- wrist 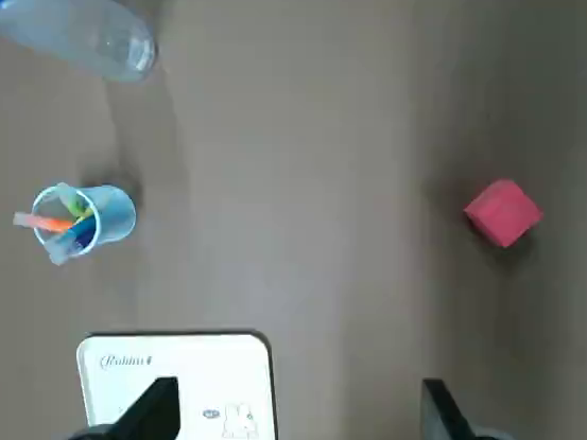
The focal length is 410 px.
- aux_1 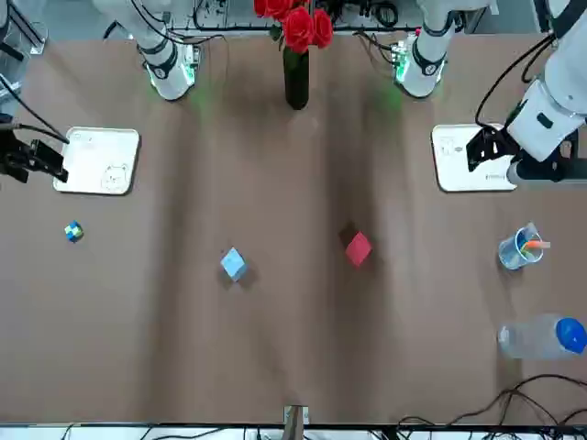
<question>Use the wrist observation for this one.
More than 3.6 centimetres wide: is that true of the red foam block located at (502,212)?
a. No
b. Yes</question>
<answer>b. Yes</answer>
